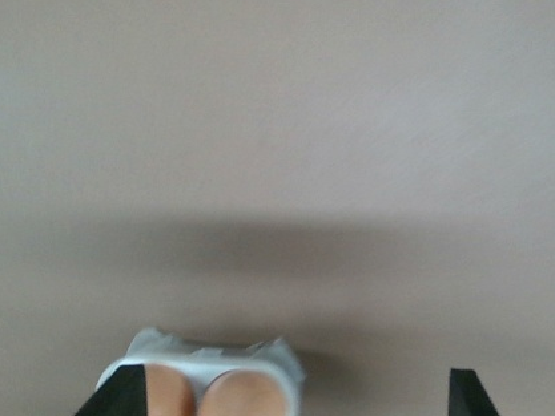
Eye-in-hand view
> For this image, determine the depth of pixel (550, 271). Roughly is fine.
Around 265 mm.
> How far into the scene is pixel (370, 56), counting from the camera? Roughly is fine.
Around 276 mm.
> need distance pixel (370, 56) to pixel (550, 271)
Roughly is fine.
Around 153 mm.
